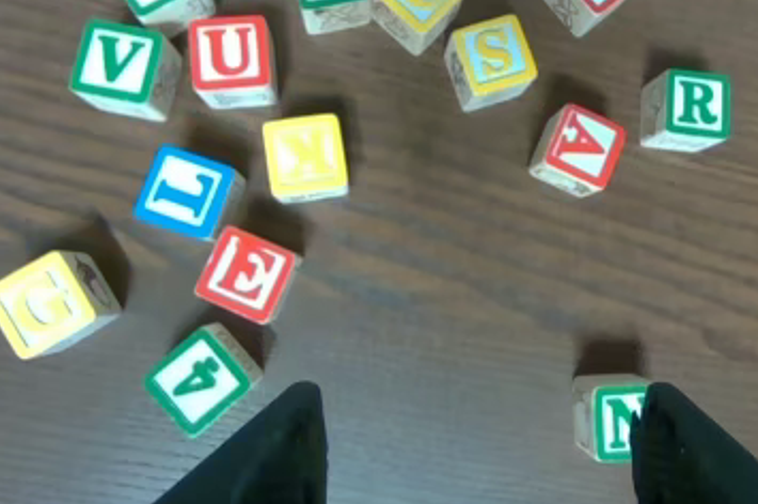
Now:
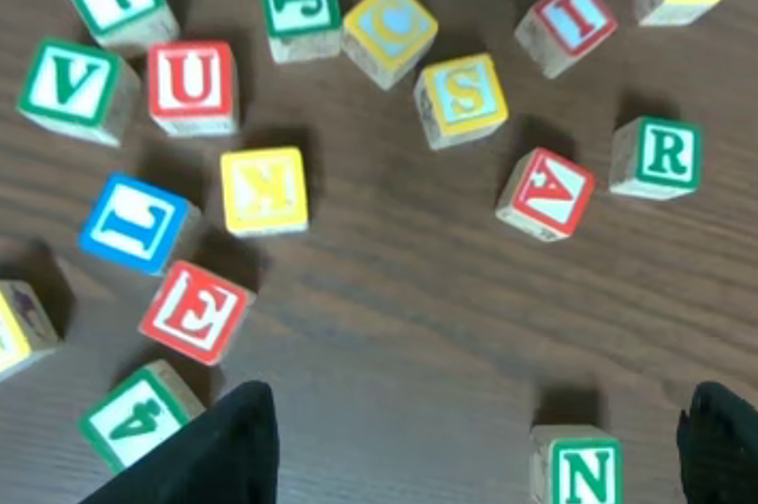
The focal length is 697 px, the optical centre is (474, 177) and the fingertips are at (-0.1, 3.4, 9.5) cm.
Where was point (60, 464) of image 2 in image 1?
[128, 423]
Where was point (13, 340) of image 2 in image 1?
[79, 306]
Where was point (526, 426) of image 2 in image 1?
[568, 376]
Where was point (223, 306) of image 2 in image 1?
[271, 268]
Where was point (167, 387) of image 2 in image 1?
[224, 346]
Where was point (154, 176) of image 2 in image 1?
[200, 147]
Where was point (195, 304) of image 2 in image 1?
[245, 267]
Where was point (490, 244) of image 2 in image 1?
[524, 201]
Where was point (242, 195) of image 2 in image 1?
[284, 161]
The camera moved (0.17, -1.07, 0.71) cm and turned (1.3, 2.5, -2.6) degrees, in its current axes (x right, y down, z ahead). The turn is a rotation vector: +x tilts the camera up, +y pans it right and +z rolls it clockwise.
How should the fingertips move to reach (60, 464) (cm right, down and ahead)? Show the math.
Same point in image 1: (128, 423)
Lens distortion: small
With the camera's turn undone = (128, 423) rotated by (-1.3, -2.5, 2.6) degrees = (75, 430)
Disparity in y = 430 - 464 = -34 px
Pixels from centre = 430 - 177 = 253 px
Depth = (focal length · move down - pixels from centre · move ahead) / disparity = (697 · (-1.07) - 253 · 0.71) / (-34) = (-745.79 - 179.63) / (-34) = -925.42 / (-34) = 27.2 cm
Right of the camera ≈ -16.4 cm
Down from the camera ≈ 11.4 cm
From the fingertips = (right, down, depth) - fingertips = (-16.4, 11.4, 27.2) - (-0.1, 3.4, 9.5) = (-16.3, 8.0, 17.7) cm
Between the fingers? no
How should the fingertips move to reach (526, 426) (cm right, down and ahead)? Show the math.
Same point in image 1: (568, 376)
Lens distortion: small
With the camera's turn undone = (568, 376) rotated by (-1.3, -2.5, 2.6) degrees = (528, 396)
Disparity in y = 396 - 426 = -30 px
Pixels from centre = 396 - 177 = 219 px
Depth = (focal length · move down - pixels from centre · move ahead) / disparity = (697 · (-1.07) - 219 · 0.71) / (-30) = (-745.79 - 155.49) / (-30) = -901.28 / (-30) = 30.0 cm
Right of the camera = (x - centre x) · depth / focal length = (526 - 474) · 30.0 / 697 = 2.2 cm
Down from the camera = (y - centre y) · depth / focal length = (426 - 177) · 30.0 / 697 = 10.7 cm
From the fingertips = (right, down, depth) - fingertips = (2.2, 10.7, 30.0) - (-0.1, 3.4, 9.5) = (2.3, 7.3, 20.5) cm
Between the fingers? no
